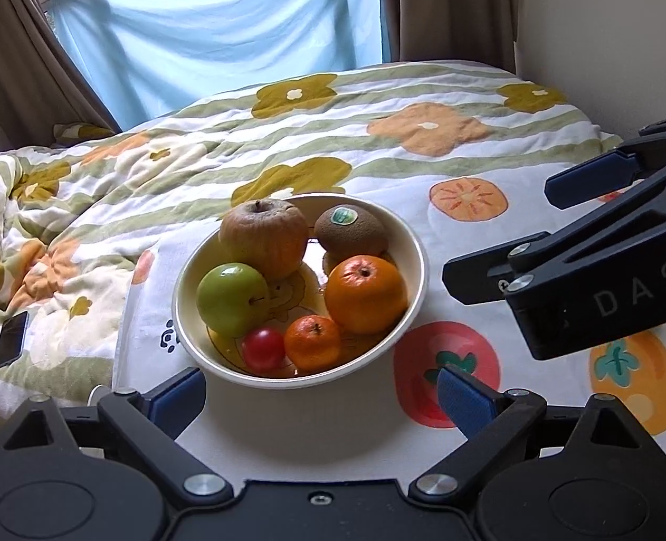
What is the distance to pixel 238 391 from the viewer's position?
267mm

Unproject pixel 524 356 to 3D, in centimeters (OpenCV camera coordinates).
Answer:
(13.8, 6.1, 25.6)

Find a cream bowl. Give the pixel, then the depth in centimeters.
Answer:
[420, 259], 28.9 centimeters

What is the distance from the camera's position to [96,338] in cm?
55.9

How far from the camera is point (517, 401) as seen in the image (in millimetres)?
92

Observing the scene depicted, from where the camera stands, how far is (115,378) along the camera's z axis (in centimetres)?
27.0

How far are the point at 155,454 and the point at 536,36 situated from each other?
1.611 metres

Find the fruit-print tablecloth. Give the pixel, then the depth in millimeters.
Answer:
[327, 417], 247 millimeters

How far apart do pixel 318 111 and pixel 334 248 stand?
0.831 meters

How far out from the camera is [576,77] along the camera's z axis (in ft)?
3.344

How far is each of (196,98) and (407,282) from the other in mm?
1513

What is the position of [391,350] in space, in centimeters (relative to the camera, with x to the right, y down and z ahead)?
(4.2, 5.7, 27.7)

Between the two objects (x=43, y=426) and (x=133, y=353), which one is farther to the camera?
(x=133, y=353)

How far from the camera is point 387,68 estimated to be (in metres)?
1.165

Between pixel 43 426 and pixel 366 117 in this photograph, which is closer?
pixel 43 426

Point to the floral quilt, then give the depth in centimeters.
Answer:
[221, 143], 101.1 centimeters

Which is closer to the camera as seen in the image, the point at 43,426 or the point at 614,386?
the point at 43,426

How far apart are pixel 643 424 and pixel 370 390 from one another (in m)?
0.205

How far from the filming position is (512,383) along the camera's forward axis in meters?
0.243

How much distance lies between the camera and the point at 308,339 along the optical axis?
251 mm
